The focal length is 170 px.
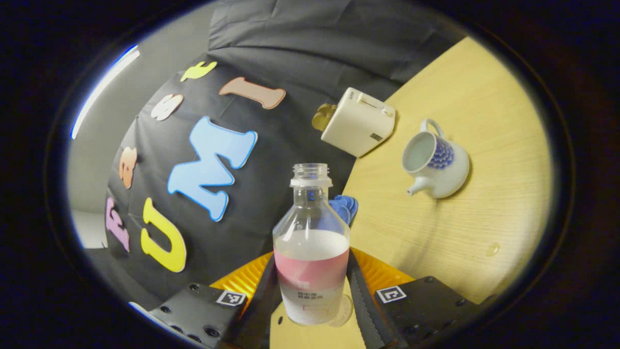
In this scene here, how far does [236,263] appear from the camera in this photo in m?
0.468

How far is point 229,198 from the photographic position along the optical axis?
51.4cm

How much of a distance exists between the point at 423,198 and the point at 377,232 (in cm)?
12.0

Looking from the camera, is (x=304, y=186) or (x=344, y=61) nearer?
(x=304, y=186)

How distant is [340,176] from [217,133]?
1.701 feet

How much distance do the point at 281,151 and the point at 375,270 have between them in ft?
1.786

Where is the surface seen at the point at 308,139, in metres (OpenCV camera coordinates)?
(-0.004, -0.154, 0.618)

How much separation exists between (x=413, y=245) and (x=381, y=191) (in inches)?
7.17

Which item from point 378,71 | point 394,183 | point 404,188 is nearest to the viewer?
point 404,188

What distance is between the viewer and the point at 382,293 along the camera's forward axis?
6.1 centimetres

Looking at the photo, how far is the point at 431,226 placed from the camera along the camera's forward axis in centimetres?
16.1

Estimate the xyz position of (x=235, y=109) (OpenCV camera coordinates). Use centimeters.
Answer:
(-31.2, -31.8, 58.6)

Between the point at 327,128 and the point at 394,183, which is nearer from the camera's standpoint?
the point at 394,183

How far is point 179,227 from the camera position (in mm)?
447

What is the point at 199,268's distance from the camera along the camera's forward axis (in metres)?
0.425

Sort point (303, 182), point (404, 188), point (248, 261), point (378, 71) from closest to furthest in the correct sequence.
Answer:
point (303, 182) → point (404, 188) → point (248, 261) → point (378, 71)

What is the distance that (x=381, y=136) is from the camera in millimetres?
402

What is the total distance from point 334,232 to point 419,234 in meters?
0.154

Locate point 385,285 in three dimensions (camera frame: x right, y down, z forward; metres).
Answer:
(0.050, 0.080, 0.073)

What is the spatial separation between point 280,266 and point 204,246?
0.555m

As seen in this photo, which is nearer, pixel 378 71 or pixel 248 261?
pixel 248 261

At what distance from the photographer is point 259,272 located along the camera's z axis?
99mm

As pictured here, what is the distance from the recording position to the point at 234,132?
0.558 meters
